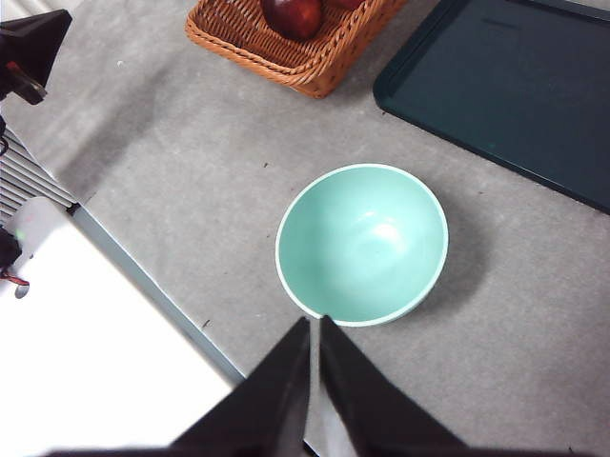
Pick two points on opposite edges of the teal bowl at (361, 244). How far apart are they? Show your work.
True size ~ 11.9 cm
Edges: (275, 245), (447, 245)
Apparent size = 447 - 275 = 172 px
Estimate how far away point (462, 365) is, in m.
0.29
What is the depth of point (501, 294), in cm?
30.2
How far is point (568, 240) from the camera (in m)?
0.30
